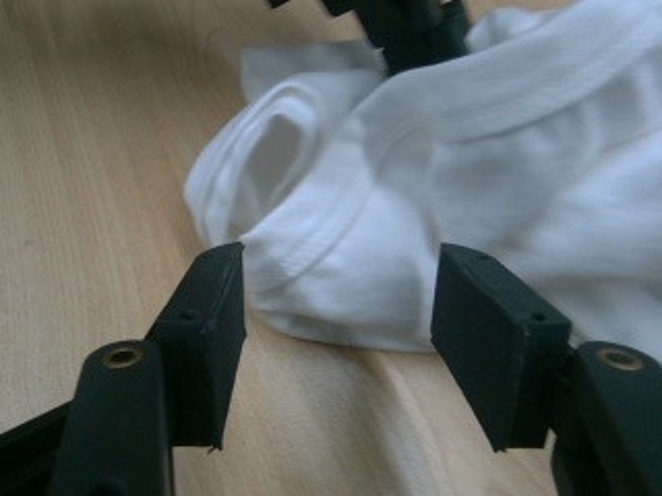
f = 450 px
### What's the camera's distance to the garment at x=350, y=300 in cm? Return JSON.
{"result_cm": 11.1}

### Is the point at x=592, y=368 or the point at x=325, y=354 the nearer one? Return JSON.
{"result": "point at x=592, y=368"}

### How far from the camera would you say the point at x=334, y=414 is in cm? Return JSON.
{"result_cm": 13.0}

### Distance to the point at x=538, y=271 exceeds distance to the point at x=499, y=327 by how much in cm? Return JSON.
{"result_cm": 4.2}

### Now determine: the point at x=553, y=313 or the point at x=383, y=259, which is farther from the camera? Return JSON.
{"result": "point at x=383, y=259"}

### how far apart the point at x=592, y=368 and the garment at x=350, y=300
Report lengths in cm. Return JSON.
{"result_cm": 5.6}

